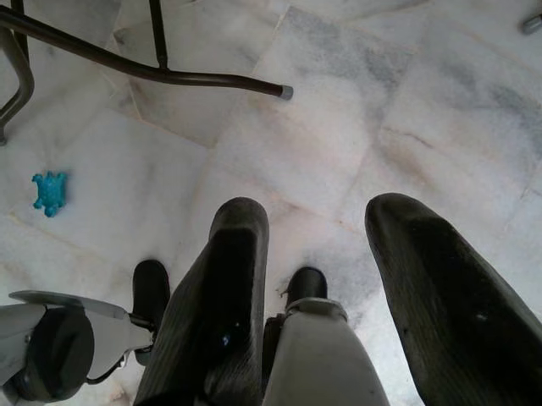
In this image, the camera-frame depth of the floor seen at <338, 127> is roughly 645 mm.
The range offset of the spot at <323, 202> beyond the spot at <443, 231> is 561 mm.
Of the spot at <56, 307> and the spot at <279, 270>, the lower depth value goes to the spot at <56, 307>.
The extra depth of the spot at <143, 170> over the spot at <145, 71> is 160 mm.
